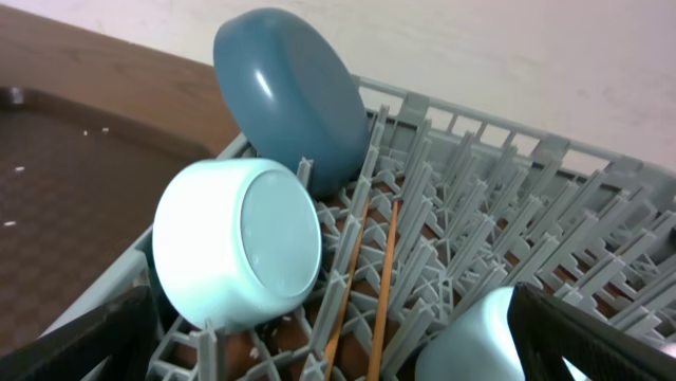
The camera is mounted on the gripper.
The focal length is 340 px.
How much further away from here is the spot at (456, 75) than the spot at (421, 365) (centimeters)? ~32.0 cm.
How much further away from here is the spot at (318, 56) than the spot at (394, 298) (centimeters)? ~6.9 cm.
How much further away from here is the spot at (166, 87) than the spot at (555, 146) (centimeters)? ~8.4 cm.
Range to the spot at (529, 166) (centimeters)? ~45.5 cm.
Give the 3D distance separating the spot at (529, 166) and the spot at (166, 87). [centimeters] ~54.0 cm.
